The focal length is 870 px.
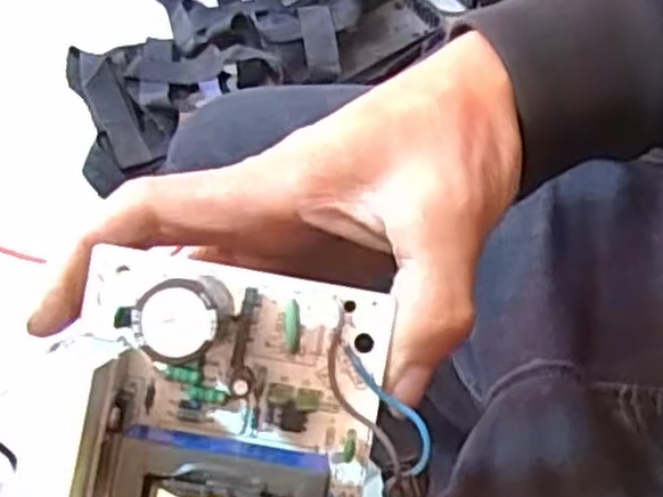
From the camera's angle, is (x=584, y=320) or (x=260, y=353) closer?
(x=260, y=353)

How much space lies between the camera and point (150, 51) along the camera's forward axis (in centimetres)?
100.2

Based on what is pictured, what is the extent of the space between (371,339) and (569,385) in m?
0.143

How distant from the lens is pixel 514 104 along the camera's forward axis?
0.289 metres

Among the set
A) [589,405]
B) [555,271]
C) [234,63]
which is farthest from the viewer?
[234,63]

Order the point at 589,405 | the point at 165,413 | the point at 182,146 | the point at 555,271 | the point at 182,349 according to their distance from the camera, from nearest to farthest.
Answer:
the point at 182,349
the point at 165,413
the point at 589,405
the point at 555,271
the point at 182,146

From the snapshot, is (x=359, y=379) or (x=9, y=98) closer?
(x=359, y=379)

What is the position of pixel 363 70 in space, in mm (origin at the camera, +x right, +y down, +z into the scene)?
(37, -206, 996)

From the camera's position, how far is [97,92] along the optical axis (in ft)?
3.077

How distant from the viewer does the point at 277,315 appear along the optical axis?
254mm

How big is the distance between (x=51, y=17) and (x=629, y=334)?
88.4cm

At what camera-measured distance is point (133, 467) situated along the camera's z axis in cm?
22.2

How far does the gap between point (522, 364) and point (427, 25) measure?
738 millimetres

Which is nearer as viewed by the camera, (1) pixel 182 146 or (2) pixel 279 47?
(1) pixel 182 146

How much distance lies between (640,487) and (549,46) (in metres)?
0.170

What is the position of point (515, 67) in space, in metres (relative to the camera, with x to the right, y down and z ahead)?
(0.063, -0.062, 0.297)

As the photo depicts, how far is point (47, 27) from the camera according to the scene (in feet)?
3.454

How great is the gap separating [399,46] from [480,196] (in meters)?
0.808

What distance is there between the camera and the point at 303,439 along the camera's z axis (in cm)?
25.5

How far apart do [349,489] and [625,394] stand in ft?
0.536

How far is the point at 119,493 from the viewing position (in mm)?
223

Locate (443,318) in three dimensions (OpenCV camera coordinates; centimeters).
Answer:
(3.2, 2.0, 25.0)

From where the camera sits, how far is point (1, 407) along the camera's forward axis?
87.8 cm
